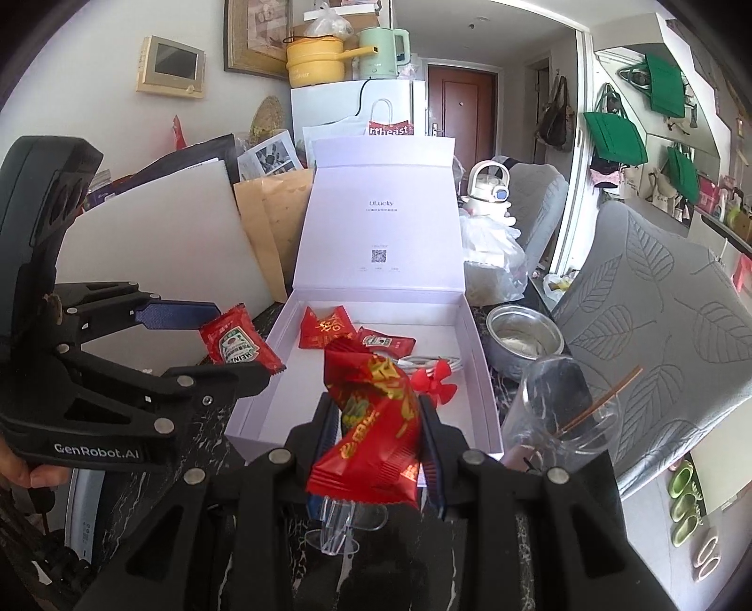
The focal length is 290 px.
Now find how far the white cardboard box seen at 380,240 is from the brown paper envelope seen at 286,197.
About 16.6 centimeters.

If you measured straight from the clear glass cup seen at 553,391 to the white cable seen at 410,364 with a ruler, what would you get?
Looks like 14.7 centimeters.

